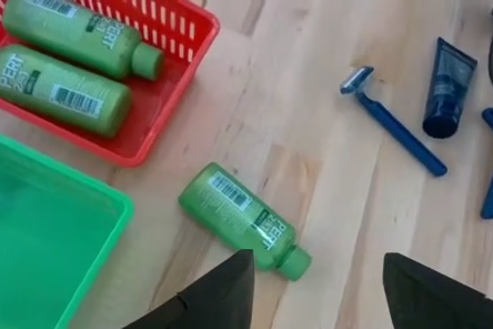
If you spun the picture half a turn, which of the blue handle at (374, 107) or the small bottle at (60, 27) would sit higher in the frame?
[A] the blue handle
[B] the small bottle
A
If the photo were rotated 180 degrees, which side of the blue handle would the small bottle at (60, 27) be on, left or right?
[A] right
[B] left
A
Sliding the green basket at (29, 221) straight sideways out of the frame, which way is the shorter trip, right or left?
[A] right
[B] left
B
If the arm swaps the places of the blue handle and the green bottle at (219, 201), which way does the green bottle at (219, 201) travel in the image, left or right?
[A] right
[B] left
A
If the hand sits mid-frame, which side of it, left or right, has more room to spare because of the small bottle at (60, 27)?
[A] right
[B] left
A
